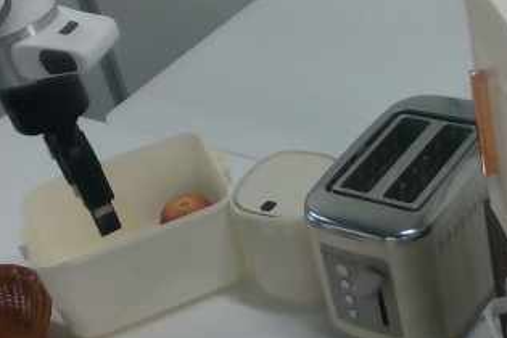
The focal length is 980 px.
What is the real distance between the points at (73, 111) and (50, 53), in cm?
7.6
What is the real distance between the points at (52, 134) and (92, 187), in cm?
13.7
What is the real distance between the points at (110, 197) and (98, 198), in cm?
1.0
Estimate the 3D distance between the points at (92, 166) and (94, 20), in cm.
13.0
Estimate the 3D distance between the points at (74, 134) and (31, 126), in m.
0.039
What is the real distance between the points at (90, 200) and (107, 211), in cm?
3.2
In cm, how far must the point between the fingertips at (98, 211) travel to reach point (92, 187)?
4.4
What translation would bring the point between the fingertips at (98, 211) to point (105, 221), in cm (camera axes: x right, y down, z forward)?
1.6, 0.5, -5.7
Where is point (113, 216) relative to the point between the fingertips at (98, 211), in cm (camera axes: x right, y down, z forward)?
2.3, 0.1, -5.6
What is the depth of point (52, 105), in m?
0.868
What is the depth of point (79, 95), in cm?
88.9
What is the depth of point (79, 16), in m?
0.856
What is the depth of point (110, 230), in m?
0.919
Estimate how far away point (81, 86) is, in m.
0.896
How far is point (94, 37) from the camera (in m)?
0.831
